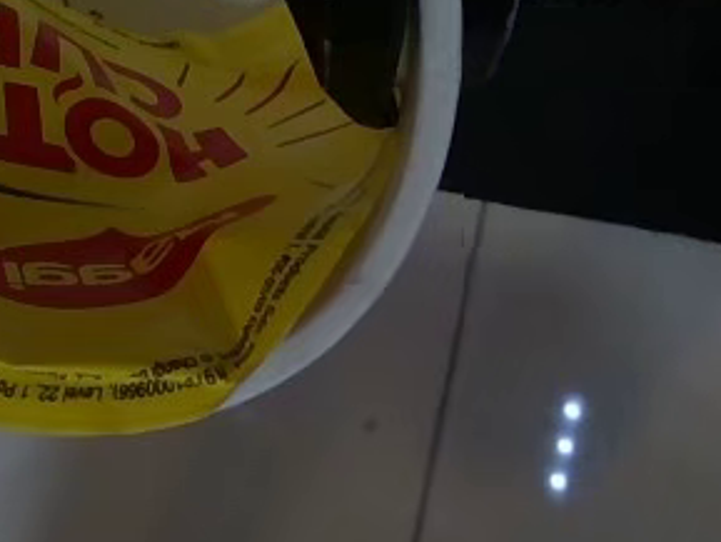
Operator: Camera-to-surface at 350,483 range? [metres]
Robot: 0.701
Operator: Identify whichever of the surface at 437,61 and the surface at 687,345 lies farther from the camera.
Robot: surface at 687,345
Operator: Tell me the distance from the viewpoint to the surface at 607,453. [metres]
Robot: 0.702
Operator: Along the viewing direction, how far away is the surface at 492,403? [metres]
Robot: 0.697
